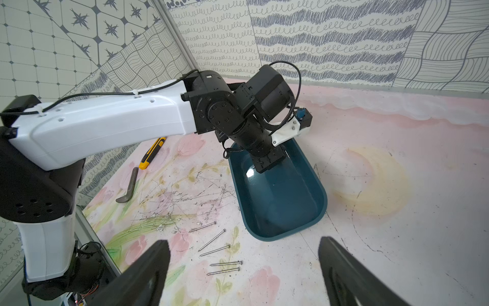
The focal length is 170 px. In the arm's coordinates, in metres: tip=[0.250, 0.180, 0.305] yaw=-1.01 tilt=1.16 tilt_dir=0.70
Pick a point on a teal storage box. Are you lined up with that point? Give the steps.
Teal storage box: pixel (291, 212)
Going straight down, the gripper lands at: (289, 283)
Error right in the picture: about 0.023 m
Error up in the picture: about 0.117 m
Picture right, in the arm's axes = (cos(yaw), sin(yaw)) = (cos(-1.01), sin(-1.01)) = (0.532, -0.847)
Picture up, in the arm's axes = (-sin(yaw), cos(yaw)) = (0.847, 0.532)
Move = error right * picture right + error up * picture up = 0.023 * (0.532, -0.847) + 0.117 * (0.847, 0.532) = (0.111, 0.043) m
New position = tip + move = (0.250, 0.180) + (0.111, 0.043) = (0.361, 0.223) m
Length of the move = sqrt(0.111^2 + 0.043^2) = 0.119 m
Lined up (within 0.02 m)? 0.119 >= 0.02, so no
